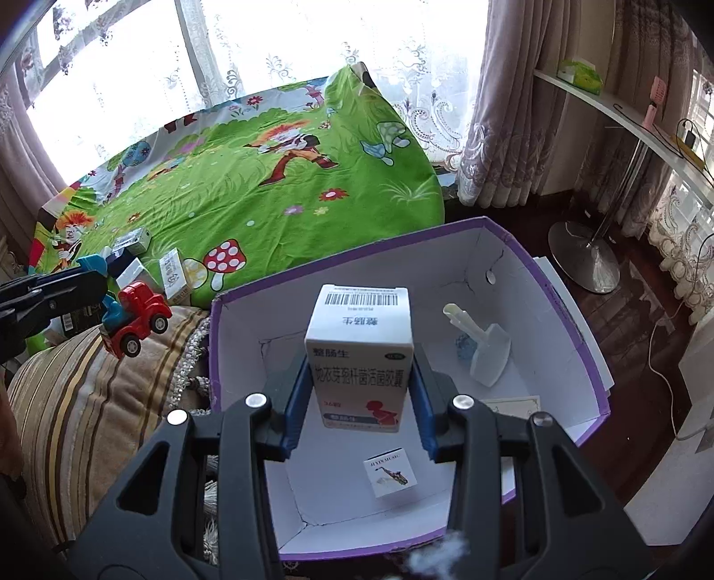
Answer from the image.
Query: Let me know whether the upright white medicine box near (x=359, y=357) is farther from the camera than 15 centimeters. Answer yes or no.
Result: No.
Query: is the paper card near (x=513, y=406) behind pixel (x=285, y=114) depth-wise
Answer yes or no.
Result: No.
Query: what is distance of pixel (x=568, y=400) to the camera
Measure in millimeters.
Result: Roughly 194 millimeters.
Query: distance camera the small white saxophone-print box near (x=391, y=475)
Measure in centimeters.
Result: 19.9 centimeters or so.
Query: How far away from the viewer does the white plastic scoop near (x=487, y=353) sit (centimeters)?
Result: It's roughly 27.5 centimeters from the lens.
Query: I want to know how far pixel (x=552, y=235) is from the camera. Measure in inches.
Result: Close to 40.7 inches.
